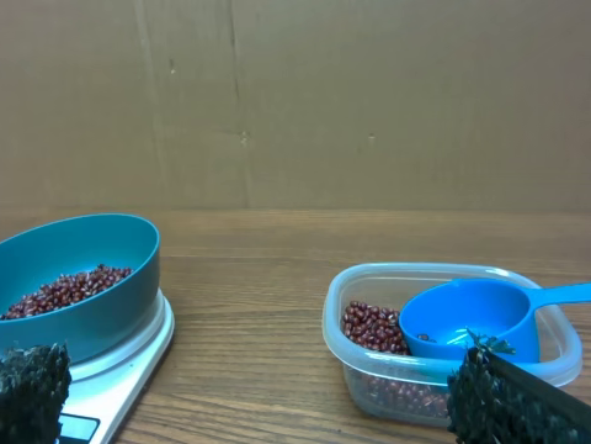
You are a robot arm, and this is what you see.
(1) Sideways move to line up with the blue bowl at pixel column 74, row 244, please.
Solution: 19.9 centimetres to the left, roughly.
(2) sideways offset the small blue plastic scoop vs gripper
Solution: About 16.6 centimetres to the right, I think.
(3) Could you work out the full three-part move from my fingertips to the scale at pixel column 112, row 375?
Solution: About 12.3 centimetres to the left, 17.2 centimetres down and 16.3 centimetres forward.
